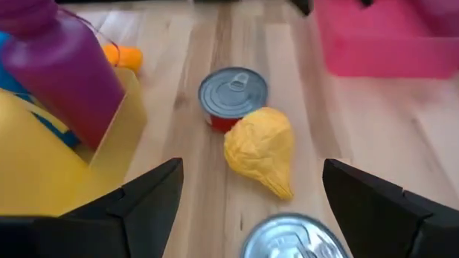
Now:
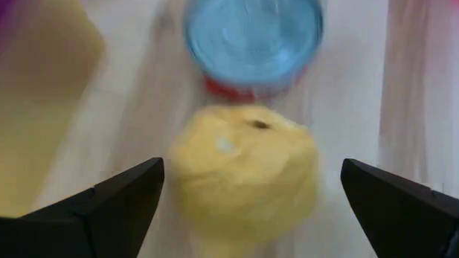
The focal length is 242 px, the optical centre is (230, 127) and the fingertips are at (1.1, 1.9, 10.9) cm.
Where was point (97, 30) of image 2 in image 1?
[144, 106]
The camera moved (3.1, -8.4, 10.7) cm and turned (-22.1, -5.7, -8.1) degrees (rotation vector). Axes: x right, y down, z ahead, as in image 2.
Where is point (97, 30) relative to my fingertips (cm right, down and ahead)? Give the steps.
Same point in image 1: (144, 106)
Lens distortion: small
Corrected for the turn = (144, 106) rotated by (22.1, 5.7, 8.1) degrees = (173, -6)
Parallax in x = 173 - 97 = 76 px
Pixels from centre = 173 - 230 = -57 px
Depth = (focal length × move right - pixels from centre × move ahead) / parallax = (242 × 3.1 - (-57) × 10.7) / 76 = (750.2 - (-609.9)) / 76 = 1360.1 / 76 = 17.9 cm
Right of the camera ≈ -10.0 cm
Down from the camera ≈ -7.2 cm
From the fingertips = (right, down, depth) - fingertips = (-10.0, -7.2, 17.9) - (1.1, 1.9, 10.9) = (-11.1, -9.1, 7.0) cm
Would closing now pinch that exact spot? no
